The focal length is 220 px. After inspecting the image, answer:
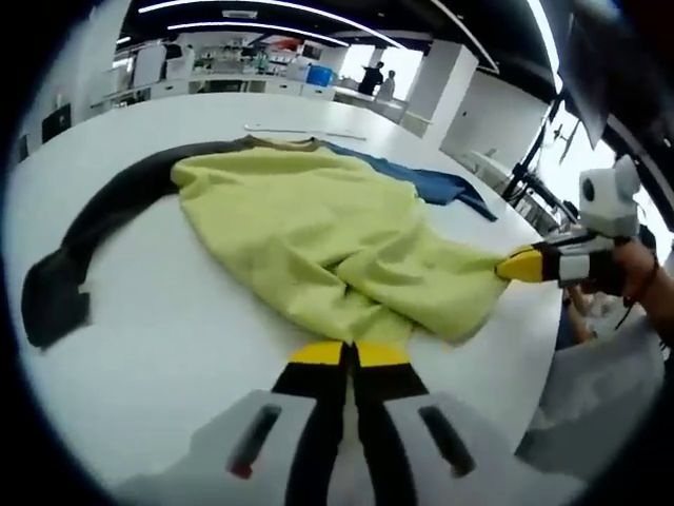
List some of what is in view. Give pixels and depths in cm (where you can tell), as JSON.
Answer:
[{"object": "white table", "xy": [158, 338]}, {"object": "white pillar", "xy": [437, 89], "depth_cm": 322.2}, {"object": "black sleeve", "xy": [95, 232]}, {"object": "blue sleeve", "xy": [421, 185], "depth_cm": 37.1}, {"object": "thin pale strip", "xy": [305, 132], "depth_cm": 42.0}]

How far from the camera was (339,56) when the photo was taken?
5.115m

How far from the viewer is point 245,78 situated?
1.590m

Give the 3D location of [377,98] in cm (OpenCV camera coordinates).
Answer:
(38.8, -188.4, 233.2)

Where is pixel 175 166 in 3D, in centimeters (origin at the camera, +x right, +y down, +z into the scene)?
(-17.6, -8.4, 16.6)

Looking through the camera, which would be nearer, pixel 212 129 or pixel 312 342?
pixel 312 342

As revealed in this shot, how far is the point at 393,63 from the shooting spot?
14.195 feet

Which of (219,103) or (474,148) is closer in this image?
(219,103)

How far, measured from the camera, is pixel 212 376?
9.0cm

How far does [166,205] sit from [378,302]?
0.218 m

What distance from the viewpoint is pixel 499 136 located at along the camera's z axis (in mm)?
3525

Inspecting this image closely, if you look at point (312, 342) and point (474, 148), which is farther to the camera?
point (474, 148)

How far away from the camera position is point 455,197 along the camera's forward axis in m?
0.397

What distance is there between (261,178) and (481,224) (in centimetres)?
37.5

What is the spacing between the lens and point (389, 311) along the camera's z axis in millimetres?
152

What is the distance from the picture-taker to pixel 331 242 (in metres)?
0.163

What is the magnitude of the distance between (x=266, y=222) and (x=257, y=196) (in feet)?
0.191
